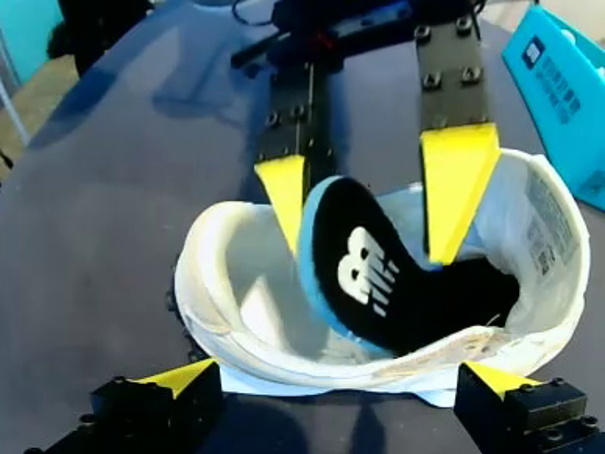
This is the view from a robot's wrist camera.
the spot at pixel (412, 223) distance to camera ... 6.0 inches
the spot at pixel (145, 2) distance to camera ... 36.6 inches
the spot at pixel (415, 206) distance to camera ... 5.8 inches
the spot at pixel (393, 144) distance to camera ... 12.3 inches
